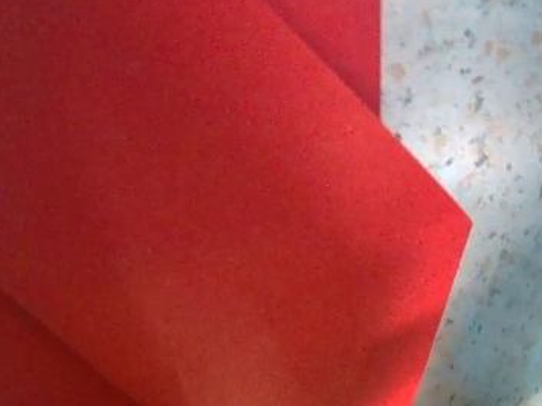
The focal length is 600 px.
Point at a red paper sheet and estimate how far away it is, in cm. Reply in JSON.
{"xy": [49, 72], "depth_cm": 6.0}
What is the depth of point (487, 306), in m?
0.134
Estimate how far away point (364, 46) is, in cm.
8.2
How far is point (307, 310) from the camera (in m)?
0.093
